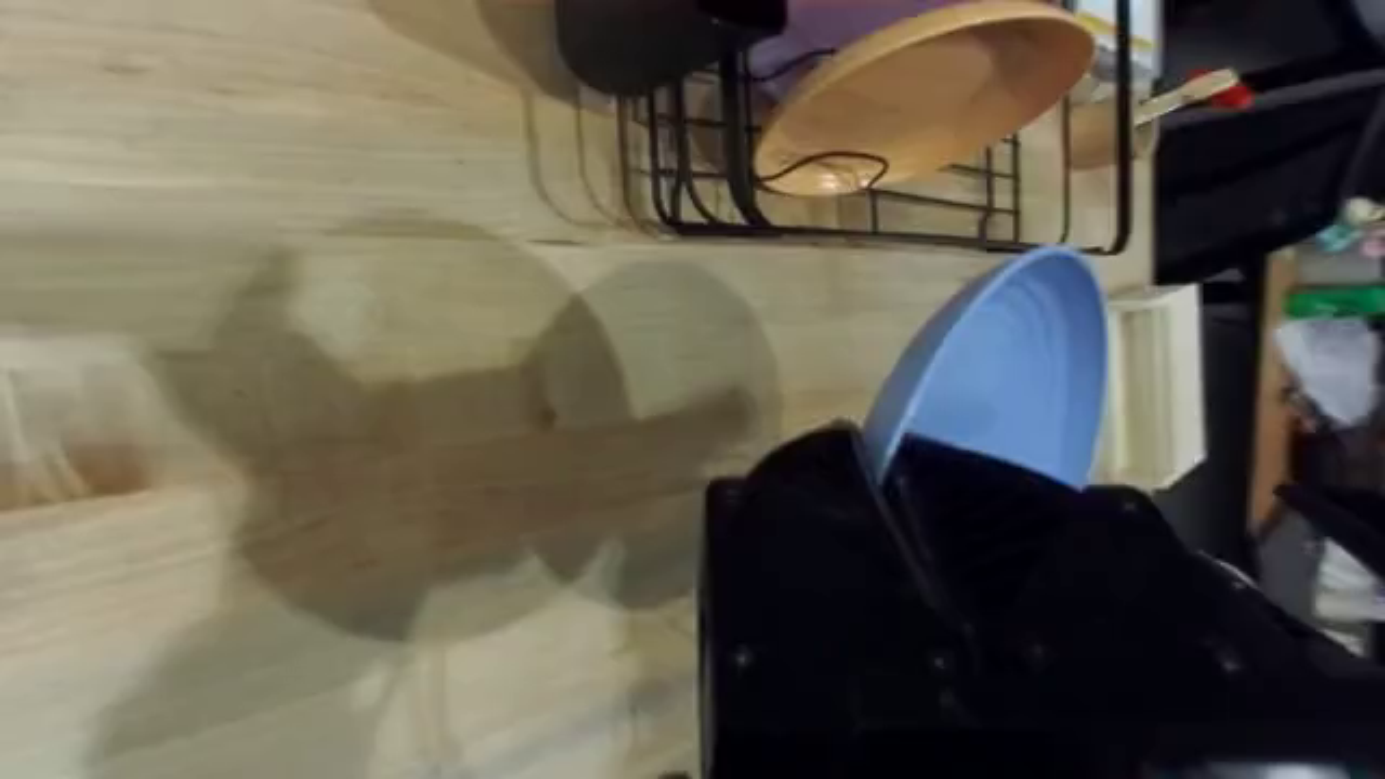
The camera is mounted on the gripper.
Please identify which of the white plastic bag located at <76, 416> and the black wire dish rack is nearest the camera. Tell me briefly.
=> I'd say the white plastic bag.
